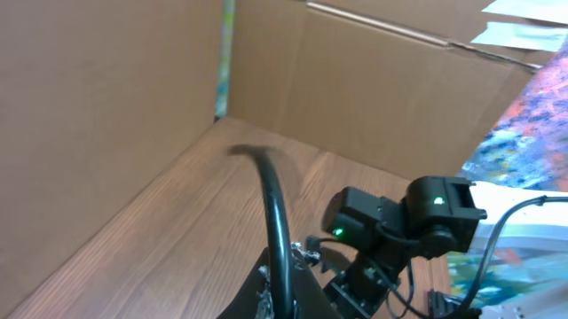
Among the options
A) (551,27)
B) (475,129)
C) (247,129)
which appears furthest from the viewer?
(247,129)

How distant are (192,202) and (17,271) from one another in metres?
0.35

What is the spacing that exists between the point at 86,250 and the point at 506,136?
3.623ft

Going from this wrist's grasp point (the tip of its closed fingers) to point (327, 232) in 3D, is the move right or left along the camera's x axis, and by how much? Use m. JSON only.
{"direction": "right", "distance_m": 0.057}

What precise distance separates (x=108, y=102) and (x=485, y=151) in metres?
1.00

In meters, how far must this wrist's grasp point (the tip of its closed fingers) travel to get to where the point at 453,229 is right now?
0.29

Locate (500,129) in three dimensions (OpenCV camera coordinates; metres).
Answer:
(0.611, -0.086, 0.811)

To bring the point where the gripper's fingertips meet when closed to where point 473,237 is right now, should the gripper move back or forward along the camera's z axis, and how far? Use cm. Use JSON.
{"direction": "forward", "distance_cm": 21.5}

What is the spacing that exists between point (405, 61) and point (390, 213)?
579 mm

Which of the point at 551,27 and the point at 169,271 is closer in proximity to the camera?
the point at 169,271

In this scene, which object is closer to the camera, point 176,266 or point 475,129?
point 176,266

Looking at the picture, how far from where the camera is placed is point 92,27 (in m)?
0.46

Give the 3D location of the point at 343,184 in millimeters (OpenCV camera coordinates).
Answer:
(183, 78, 914)

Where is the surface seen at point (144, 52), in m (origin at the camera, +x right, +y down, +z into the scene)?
(-0.290, -0.221, 0.590)

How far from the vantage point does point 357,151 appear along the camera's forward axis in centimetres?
100.5

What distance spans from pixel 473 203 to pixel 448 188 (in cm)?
3.1

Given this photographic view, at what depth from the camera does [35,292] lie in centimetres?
52.7

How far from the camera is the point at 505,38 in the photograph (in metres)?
0.69

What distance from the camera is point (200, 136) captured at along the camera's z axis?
970 millimetres

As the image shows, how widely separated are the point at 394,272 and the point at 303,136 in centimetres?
71.3

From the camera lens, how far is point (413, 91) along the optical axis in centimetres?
82.8

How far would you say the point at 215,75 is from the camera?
3.016ft

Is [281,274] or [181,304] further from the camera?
[181,304]

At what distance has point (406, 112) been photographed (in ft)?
2.85

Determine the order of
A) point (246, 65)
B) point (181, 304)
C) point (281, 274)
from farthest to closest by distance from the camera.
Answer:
point (246, 65) > point (181, 304) > point (281, 274)

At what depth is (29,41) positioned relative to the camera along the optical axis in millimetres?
385

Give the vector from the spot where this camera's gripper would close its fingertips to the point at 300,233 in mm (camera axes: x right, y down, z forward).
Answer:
(40, 155, 645)
